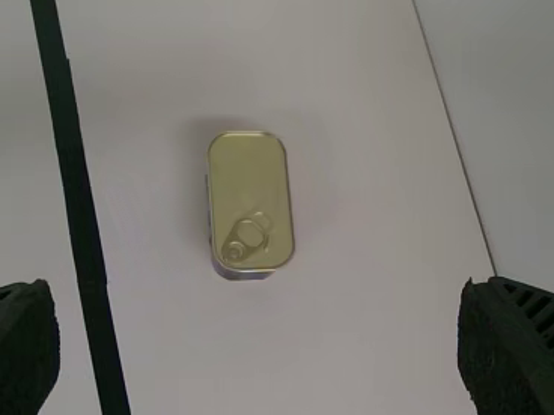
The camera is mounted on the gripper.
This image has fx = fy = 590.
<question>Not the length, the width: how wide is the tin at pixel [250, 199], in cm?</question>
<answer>around 5.7 cm</answer>
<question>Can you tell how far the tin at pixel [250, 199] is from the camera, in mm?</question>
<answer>around 407 mm</answer>
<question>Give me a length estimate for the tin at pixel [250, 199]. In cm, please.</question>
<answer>around 10.4 cm</answer>
